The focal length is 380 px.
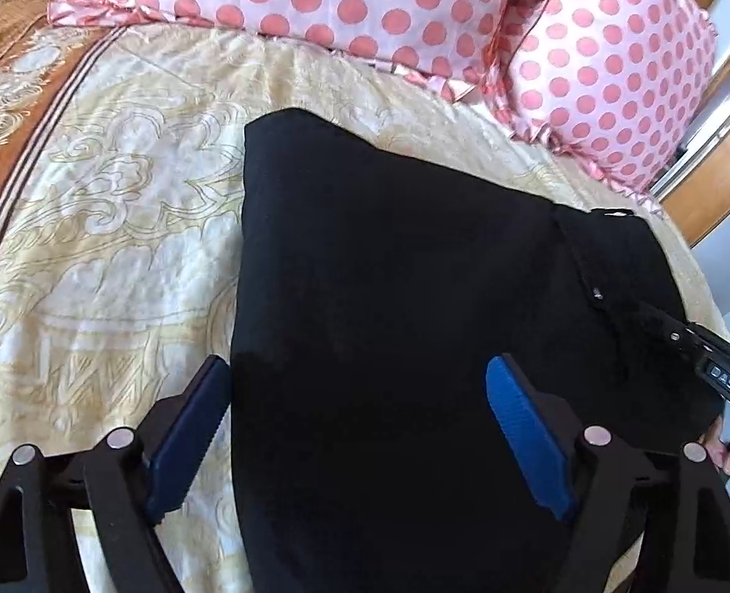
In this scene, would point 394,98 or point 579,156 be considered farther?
point 579,156

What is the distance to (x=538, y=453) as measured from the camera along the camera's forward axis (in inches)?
3.05

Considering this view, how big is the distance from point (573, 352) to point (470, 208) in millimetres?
99

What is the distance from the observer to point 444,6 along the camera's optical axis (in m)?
0.291

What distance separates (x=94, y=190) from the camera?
0.145 m

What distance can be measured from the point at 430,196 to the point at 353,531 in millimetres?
154

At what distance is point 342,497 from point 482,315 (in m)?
0.102

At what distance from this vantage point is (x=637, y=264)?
0.819 ft

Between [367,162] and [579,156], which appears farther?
[579,156]

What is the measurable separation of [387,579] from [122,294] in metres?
0.142

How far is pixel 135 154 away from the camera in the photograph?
166mm

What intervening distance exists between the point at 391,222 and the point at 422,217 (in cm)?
2.0

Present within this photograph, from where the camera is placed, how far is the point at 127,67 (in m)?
0.194

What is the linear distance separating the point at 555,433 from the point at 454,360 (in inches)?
2.98

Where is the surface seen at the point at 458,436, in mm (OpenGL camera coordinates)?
(35, -53, -134)

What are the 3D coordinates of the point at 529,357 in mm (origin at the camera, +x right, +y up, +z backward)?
(80, -31, -173)

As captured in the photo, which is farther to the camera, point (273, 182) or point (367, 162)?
point (367, 162)

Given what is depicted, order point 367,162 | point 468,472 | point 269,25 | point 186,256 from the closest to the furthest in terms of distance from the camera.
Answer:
point 468,472
point 186,256
point 367,162
point 269,25

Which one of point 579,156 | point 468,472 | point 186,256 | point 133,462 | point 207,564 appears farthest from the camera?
point 579,156

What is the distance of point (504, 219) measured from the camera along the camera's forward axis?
8.28 inches

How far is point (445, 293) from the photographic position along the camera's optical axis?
0.165 metres

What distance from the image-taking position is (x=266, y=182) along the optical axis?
15.4 cm

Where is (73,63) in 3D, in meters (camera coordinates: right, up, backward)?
(-0.216, 0.164, -0.176)
